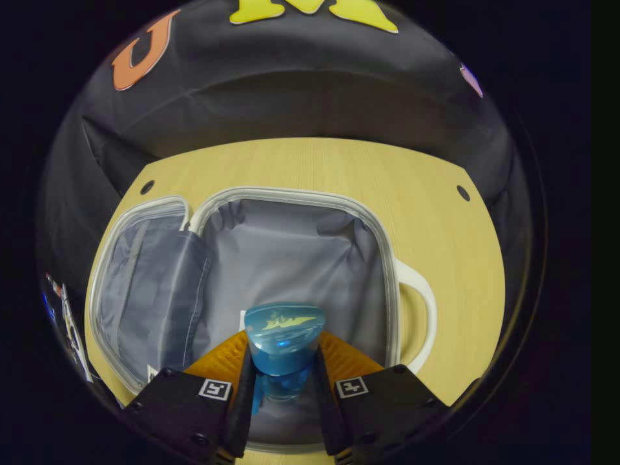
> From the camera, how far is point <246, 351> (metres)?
roughly 0.098 metres
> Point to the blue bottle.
<283, 325>
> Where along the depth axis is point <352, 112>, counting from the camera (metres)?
roughly 0.461 metres
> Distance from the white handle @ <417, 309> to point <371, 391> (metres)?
roughly 0.228 metres
